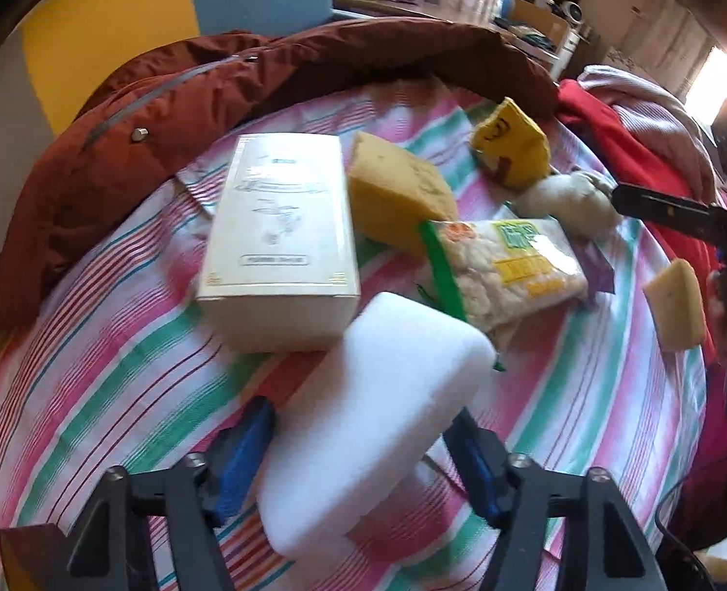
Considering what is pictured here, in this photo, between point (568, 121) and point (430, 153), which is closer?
point (430, 153)

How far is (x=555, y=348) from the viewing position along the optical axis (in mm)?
156

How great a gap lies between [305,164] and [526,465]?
139 mm

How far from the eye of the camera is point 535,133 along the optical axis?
0.582ft

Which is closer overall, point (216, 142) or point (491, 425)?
point (491, 425)

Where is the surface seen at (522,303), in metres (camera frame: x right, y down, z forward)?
(0.073, 0.002, 0.123)

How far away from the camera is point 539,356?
0.497 ft

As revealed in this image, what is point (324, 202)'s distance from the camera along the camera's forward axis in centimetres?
11.2

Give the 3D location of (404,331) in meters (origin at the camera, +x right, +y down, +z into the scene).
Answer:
(0.015, 0.013, 0.105)

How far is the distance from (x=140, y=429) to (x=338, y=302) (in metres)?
0.123

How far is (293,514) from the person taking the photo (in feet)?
0.260

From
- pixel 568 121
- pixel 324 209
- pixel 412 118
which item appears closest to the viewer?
pixel 324 209

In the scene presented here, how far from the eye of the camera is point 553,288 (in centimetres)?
13.1

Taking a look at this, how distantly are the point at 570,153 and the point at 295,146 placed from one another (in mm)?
354

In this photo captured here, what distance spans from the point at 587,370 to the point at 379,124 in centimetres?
24.9

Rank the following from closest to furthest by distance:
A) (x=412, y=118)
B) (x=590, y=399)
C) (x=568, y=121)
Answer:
1. (x=590, y=399)
2. (x=412, y=118)
3. (x=568, y=121)

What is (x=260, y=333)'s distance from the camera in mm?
113

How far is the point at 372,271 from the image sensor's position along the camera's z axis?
15.6 cm

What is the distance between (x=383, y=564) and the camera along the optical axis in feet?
0.325

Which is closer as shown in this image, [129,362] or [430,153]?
[129,362]

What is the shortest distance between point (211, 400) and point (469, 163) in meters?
0.245

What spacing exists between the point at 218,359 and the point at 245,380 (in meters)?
0.019

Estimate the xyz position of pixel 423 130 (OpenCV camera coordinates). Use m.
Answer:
(0.053, -0.148, 0.233)
